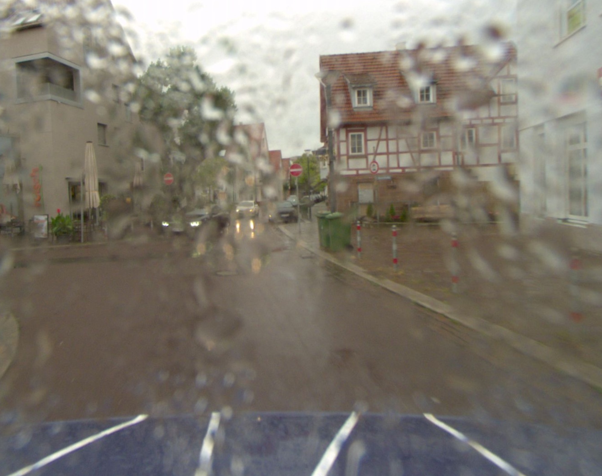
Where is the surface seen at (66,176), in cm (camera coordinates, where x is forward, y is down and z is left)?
(2045, -333, 1299)

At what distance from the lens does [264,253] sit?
41.3 ft

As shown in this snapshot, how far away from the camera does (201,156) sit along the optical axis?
27391 mm

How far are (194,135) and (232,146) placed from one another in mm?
36459

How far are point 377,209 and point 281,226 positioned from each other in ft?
17.5

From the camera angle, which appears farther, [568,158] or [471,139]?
[471,139]

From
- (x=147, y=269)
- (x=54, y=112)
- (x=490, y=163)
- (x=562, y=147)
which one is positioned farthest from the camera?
(x=490, y=163)

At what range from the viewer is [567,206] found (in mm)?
12351

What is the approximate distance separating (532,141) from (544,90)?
1.62m

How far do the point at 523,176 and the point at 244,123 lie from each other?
6422 cm

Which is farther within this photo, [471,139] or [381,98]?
[471,139]

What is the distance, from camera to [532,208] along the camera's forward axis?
555 inches

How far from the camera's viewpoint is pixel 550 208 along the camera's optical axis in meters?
12.9

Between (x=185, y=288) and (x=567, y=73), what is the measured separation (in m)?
10.6

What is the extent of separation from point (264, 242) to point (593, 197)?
909 centimetres

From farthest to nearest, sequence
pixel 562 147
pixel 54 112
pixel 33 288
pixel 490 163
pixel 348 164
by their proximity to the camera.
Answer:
pixel 490 163
pixel 348 164
pixel 54 112
pixel 562 147
pixel 33 288

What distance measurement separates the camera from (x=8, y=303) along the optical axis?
6.17 m

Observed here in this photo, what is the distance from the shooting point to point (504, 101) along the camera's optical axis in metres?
25.7

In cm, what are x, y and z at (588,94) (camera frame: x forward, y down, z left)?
(1057, -327, -621)

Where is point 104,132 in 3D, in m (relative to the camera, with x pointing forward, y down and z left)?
(24.28, -6.76, 12.77)

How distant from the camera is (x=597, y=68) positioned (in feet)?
33.4

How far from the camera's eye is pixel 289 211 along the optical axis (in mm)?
27019

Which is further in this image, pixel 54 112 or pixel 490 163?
pixel 490 163
